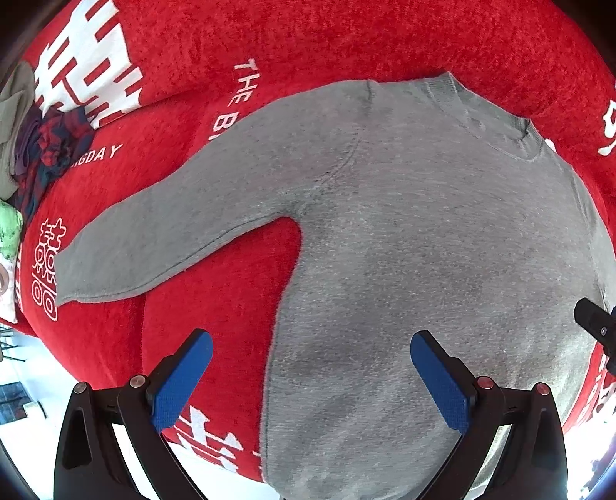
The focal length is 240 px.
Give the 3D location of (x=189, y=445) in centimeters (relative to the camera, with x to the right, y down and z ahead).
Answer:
(-13.9, 21.9, 18.9)

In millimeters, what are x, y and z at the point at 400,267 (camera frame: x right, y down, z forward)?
(68, 5, 165)

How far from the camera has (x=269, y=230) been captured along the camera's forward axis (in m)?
0.19

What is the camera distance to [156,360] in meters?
0.20

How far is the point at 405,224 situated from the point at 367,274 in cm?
5.1

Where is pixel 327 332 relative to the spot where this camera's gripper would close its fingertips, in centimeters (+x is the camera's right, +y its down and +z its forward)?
(1.5, 1.6, 3.0)

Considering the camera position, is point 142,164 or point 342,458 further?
point 142,164

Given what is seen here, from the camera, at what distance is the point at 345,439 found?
0.476 ft

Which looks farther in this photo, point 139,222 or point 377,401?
point 139,222

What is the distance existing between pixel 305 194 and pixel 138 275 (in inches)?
7.85

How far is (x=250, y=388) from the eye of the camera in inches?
6.71

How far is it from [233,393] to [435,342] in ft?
0.54

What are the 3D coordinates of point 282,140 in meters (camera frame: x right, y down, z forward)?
(-0.023, -0.110, 0.196)

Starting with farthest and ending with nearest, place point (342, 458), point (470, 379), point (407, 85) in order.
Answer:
point (407, 85)
point (342, 458)
point (470, 379)

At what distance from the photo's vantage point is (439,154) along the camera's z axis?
0.592 ft

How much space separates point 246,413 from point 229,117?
31.5cm

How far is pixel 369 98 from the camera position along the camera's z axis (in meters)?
0.20

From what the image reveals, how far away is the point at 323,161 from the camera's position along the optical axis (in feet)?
0.60

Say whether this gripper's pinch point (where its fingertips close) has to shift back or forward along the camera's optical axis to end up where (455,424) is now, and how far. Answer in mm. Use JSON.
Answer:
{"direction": "back", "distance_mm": 75}

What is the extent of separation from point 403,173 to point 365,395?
0.586ft

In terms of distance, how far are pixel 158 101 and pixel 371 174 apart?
350 mm

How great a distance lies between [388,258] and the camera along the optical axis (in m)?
0.17

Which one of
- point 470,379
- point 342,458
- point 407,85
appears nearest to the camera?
point 470,379

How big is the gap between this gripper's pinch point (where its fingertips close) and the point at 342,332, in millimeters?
41

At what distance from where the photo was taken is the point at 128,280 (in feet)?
0.70

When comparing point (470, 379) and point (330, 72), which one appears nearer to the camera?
point (470, 379)

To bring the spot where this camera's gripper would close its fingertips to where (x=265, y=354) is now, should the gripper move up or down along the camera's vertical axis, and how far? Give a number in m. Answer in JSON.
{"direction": "down", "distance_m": 0.039}
